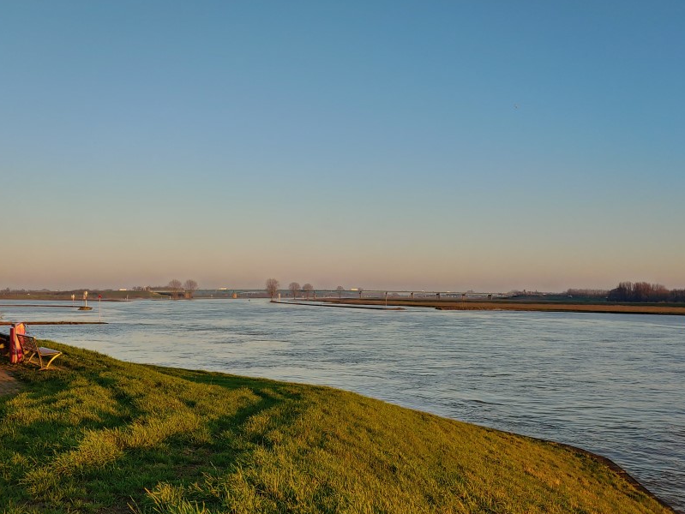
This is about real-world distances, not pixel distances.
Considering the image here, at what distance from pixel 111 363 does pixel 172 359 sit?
15637 millimetres

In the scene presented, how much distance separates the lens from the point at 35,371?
689 inches

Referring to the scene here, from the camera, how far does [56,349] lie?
22858 mm

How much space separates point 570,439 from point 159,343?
38.0 meters

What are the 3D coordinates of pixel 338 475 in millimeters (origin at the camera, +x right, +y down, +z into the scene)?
(-68, 3454, 8343)

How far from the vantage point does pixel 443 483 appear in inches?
367

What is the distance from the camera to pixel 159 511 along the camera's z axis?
6729mm

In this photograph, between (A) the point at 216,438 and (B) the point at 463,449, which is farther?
(B) the point at 463,449

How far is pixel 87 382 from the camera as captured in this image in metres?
14.7

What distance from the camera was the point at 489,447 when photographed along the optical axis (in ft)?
44.5

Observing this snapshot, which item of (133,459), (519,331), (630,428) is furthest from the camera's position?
(519,331)

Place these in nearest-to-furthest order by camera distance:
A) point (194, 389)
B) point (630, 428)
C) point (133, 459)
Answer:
point (133, 459) → point (194, 389) → point (630, 428)

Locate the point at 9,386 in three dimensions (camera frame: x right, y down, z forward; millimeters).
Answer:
(-9433, 3705, 15142)

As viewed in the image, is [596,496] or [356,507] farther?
[596,496]

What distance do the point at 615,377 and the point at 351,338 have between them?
28.5 m

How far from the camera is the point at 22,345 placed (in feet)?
63.0

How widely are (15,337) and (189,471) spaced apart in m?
13.7

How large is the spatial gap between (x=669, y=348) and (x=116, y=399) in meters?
50.4

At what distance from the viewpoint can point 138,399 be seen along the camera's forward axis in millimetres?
12699

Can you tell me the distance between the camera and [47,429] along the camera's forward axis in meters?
9.85

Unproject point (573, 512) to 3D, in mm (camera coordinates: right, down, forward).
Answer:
(4234, 4694, 9676)

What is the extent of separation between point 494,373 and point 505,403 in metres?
8.59

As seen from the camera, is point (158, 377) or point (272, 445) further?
point (158, 377)
